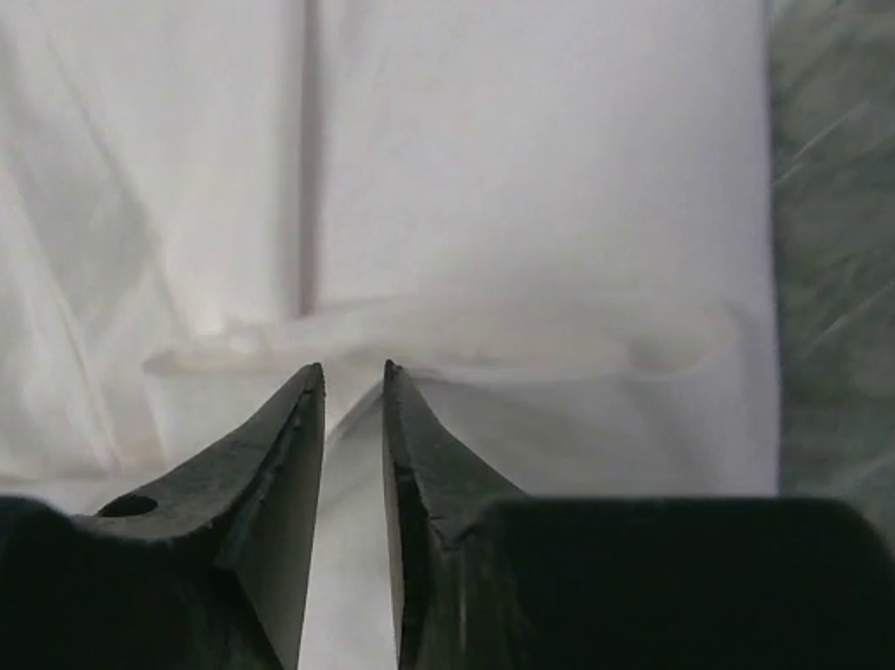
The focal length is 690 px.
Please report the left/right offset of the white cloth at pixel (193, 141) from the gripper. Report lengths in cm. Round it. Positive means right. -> -4
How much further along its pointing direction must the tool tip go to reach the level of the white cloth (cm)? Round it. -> 6
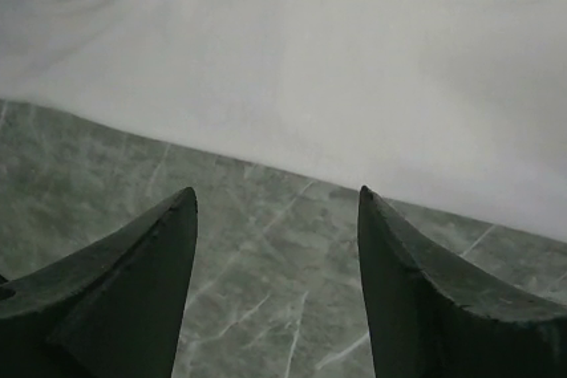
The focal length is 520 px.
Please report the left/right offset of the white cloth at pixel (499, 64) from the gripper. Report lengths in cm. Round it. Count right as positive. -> +9
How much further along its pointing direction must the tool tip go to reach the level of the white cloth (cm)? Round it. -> 8
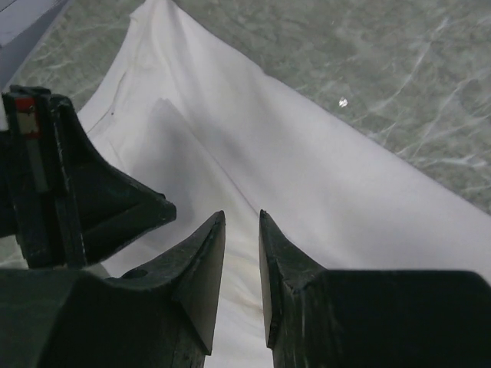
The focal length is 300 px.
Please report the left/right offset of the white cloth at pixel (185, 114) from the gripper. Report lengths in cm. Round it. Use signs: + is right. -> -6
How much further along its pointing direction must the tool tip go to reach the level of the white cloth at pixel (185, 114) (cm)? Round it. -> 16
